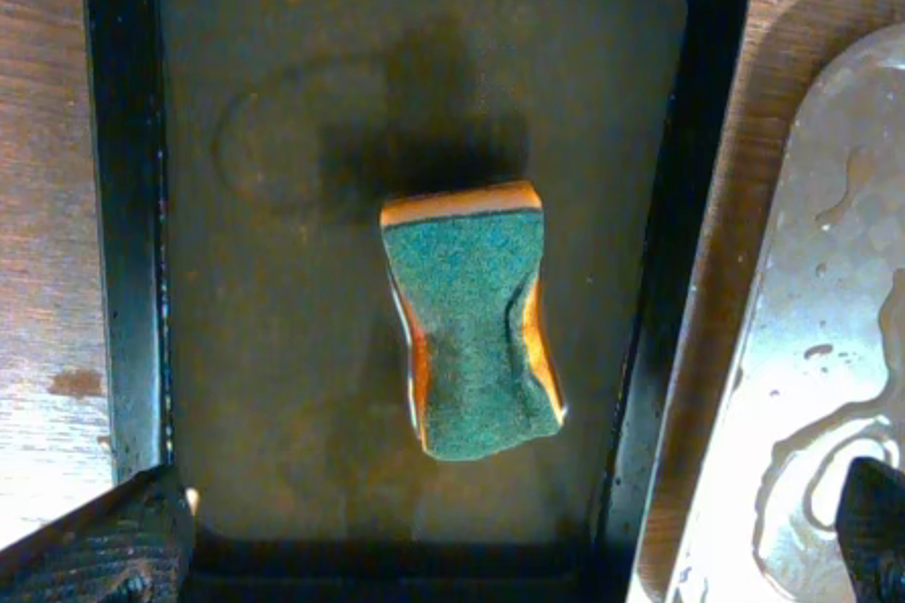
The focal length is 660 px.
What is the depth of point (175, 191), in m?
0.232
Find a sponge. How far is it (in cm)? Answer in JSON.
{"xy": [461, 236], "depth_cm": 21.7}
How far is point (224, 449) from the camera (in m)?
0.261
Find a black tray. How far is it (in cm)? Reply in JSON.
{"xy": [384, 49], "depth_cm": 22.8}
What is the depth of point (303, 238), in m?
0.243
